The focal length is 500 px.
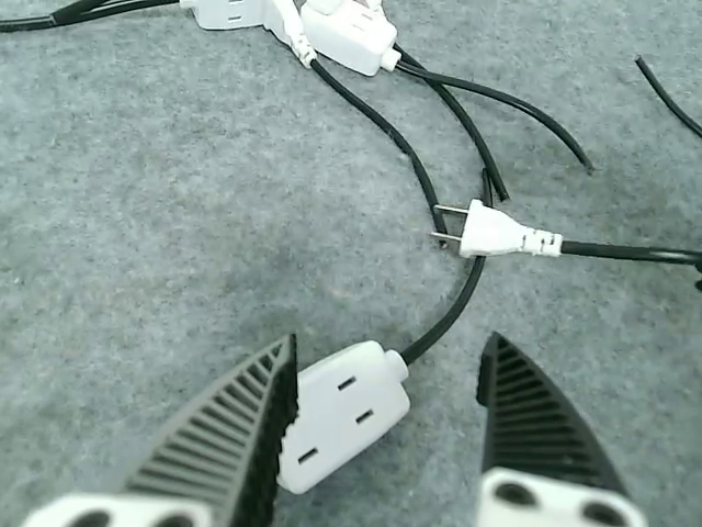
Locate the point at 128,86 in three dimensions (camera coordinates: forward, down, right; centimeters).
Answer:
(18.7, -6.5, -7.9)

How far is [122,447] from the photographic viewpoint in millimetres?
152

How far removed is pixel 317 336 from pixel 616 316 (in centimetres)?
13.0

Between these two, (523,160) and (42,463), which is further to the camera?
(523,160)

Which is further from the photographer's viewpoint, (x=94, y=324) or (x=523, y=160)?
(x=523, y=160)

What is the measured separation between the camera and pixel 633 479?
0.193 m

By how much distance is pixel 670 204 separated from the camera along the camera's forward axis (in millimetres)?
245

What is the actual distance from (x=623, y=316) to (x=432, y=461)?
0.106 m

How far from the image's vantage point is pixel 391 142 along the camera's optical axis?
0.211 metres

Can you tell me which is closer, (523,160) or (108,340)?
(108,340)

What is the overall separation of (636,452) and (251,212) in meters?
0.176

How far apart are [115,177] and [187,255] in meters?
0.037

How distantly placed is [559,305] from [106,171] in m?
0.182

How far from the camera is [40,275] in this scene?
0.528 ft

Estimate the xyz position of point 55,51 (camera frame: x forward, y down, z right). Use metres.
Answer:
(0.182, -0.076, -0.104)

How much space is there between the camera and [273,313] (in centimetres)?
17.7

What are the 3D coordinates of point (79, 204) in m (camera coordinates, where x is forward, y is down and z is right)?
(0.170, -0.019, -0.088)

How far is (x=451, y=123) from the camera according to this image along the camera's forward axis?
223 millimetres

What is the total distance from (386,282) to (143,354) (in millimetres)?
89

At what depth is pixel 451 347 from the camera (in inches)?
7.46

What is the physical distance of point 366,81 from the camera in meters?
0.218
